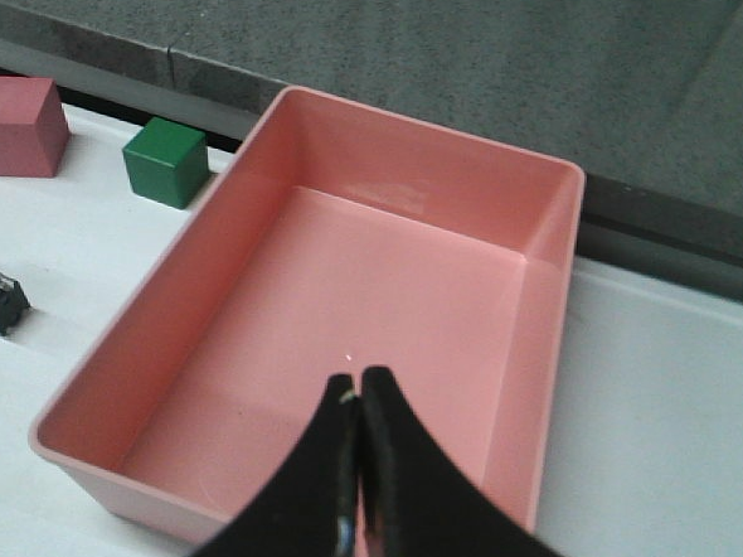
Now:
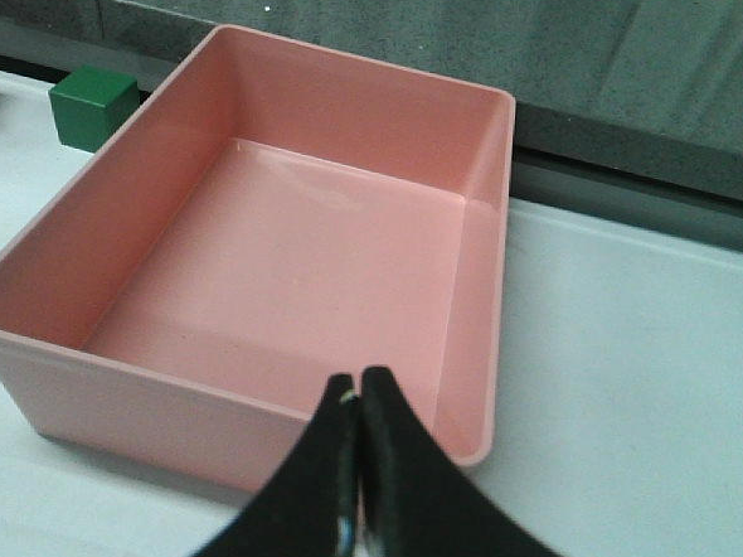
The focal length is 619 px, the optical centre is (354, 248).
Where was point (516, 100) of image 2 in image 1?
[587, 172]
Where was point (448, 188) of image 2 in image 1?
[510, 246]
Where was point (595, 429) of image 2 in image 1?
[643, 534]
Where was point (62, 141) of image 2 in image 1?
[134, 190]
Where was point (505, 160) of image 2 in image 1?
[570, 250]
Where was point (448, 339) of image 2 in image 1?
[500, 428]
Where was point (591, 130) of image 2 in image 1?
[666, 205]
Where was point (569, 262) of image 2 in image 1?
[632, 337]
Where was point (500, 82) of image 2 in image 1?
[571, 148]
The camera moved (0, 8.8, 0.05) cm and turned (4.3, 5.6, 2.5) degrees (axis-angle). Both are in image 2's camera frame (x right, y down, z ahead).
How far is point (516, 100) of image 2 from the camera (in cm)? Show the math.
Same point in image 1: (587, 172)
Lens distortion: small
Without the rotation = (587, 172) rotated by (-4.3, -5.6, -2.5) degrees = (516, 212)
Parallax in y = 212 - 100 = 112 px
Pixels from centre = 212 - 248 = -36 px
Depth = (focal length · move down - pixels from centre · move ahead) / parallax = (619 · 8.8 - (-36) · 0.05) / 112 = (5447.2 - (-1.8)) / 112 = 5449 / 112 = 48.7 cm
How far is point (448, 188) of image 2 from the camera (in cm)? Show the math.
Same point in image 1: (510, 246)
Lens distortion: small
Without the rotation = (510, 246) rotated by (-4.3, -5.6, -2.5) degrees = (448, 287)
Parallax in y = 287 - 188 = 99 px
Pixels from centre = 287 - 248 = 39 px
Depth = (focal length · move down - pixels from centre · move ahead) / parallax = (619 · 8.8 - 39 · 0.05) / 99 = (5447.2 - 1.95) / 99 = 5445.25 / 99 = 55.0 cm
